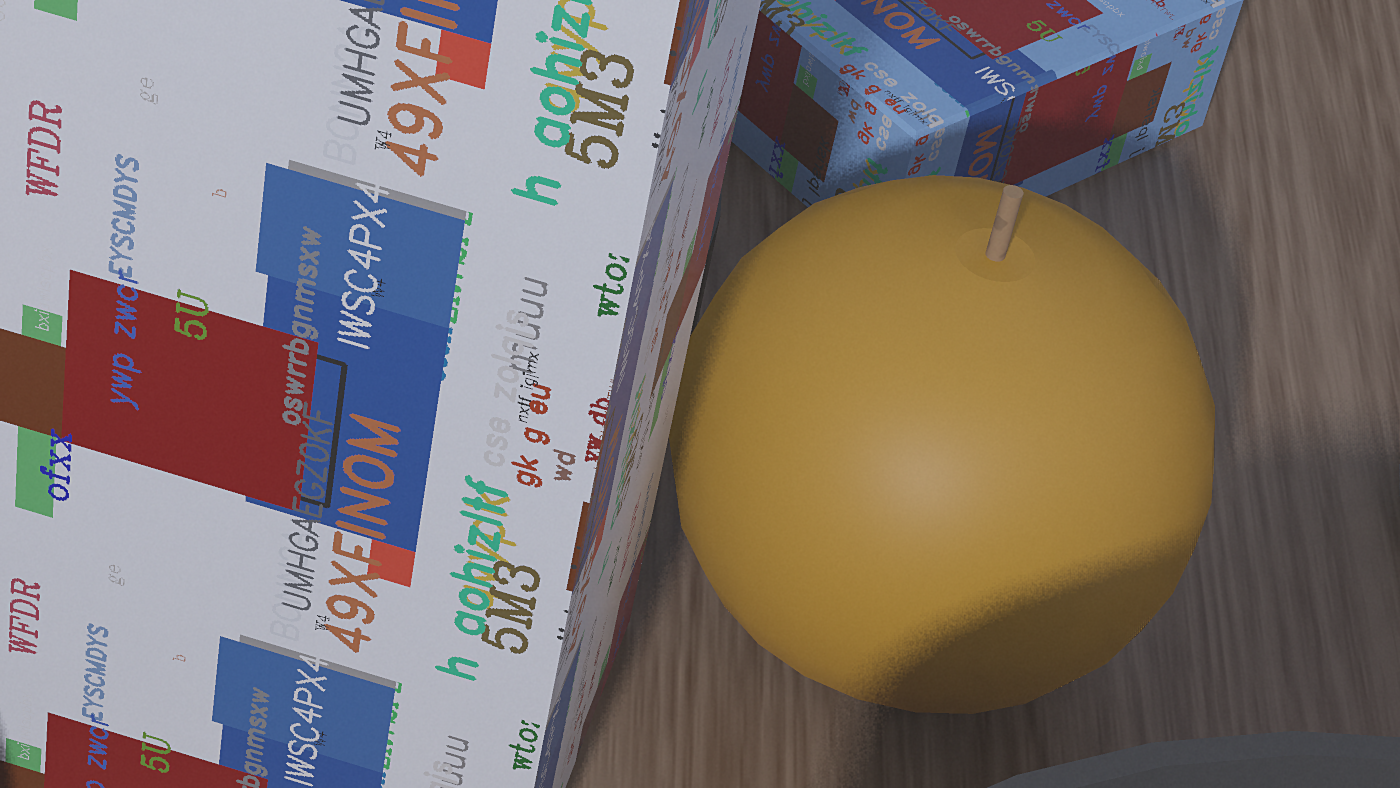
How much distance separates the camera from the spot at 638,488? 16.5 inches
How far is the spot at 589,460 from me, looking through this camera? 14.3 inches
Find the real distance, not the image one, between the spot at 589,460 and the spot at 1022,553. 3.0 inches
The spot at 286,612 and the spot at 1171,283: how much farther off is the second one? 5.7 inches
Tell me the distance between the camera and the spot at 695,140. 14.5 inches
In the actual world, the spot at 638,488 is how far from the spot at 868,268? 1.6 inches
